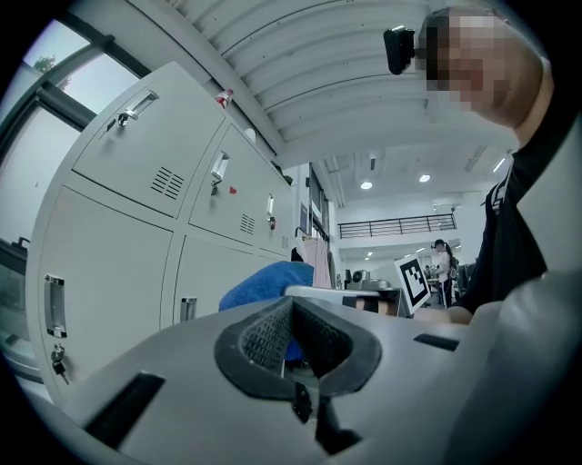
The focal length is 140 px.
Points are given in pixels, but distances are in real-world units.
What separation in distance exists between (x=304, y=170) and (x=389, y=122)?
1646mm

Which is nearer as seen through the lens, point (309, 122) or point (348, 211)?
point (309, 122)

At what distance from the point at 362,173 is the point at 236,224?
16.766 ft

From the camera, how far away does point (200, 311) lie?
292mm

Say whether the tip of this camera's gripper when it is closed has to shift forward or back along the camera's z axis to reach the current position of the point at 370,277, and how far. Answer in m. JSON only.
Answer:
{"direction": "forward", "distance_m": 0.071}

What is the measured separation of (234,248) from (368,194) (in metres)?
5.804

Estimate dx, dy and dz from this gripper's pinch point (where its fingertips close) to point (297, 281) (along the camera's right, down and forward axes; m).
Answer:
(0.000, 0.005, 0.046)

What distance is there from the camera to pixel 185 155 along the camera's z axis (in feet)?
0.934

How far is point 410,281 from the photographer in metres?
0.130

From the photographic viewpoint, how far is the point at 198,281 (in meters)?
0.306

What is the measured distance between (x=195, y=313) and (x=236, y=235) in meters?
0.266

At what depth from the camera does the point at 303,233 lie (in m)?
1.517

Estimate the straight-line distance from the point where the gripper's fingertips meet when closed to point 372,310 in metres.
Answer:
0.088

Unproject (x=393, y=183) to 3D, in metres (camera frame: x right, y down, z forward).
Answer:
(3.823, -1.791, 4.325)

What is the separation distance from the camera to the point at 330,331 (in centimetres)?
6.7

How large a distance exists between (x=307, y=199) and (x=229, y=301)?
247.8 centimetres

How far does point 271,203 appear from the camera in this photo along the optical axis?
65.3cm

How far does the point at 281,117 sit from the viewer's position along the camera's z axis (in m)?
1.295

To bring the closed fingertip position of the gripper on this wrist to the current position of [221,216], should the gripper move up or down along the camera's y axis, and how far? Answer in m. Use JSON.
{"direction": "up", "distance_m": 0.099}

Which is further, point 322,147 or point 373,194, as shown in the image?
point 373,194

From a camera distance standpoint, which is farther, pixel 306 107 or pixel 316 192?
pixel 316 192

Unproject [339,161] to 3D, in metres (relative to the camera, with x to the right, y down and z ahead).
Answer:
(1.582, -2.314, 4.093)

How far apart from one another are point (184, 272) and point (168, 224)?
120 millimetres

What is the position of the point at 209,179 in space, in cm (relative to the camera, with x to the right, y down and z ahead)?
(-24.3, -15.5, 36.0)

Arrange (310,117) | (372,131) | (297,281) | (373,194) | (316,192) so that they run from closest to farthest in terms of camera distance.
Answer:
1. (297,281)
2. (372,131)
3. (310,117)
4. (316,192)
5. (373,194)

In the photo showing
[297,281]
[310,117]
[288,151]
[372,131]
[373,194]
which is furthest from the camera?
[373,194]

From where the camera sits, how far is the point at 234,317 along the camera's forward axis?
0.072m
